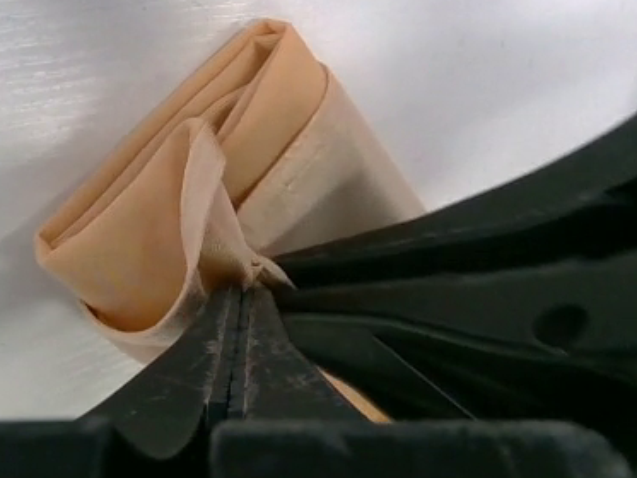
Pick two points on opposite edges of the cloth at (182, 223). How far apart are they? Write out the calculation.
Physical size ≈ 8.2 cm
Edge pixels: (78, 295), (354, 106)
Size in pixels = √((354 − 78)² + (295 − 106)²) = 335 px
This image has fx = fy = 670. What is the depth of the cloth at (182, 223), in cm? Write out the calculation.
Distance from the camera = focal length × physical size / size in pixels = 670 × 8.2 / 335 = 16.4 cm
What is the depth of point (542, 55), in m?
0.236
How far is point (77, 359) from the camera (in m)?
0.169
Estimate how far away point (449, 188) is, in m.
0.230
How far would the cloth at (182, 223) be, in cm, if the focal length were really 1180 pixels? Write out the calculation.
Distance from the camera = focal length × physical size / size in pixels = 1180 × 8.2 / 335 = 28.9 cm
